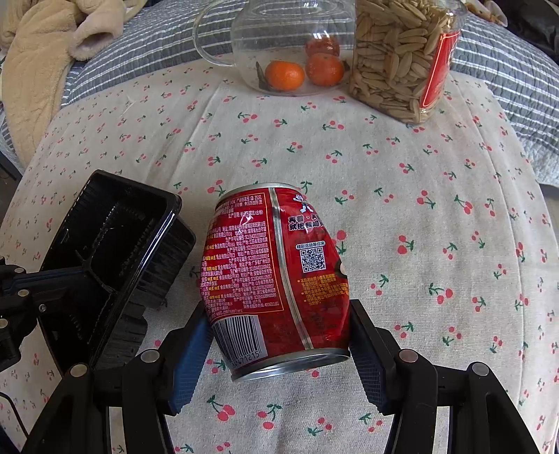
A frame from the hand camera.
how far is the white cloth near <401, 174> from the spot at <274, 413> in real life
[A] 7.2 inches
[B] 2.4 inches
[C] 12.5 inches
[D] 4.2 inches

A

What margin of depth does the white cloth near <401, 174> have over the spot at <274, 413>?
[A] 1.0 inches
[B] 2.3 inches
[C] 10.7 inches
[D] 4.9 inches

B

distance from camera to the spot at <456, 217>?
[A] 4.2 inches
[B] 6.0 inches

B

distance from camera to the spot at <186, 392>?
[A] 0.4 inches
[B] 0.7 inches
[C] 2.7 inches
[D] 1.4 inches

C

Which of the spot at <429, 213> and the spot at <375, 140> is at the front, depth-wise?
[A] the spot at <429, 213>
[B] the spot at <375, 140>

A

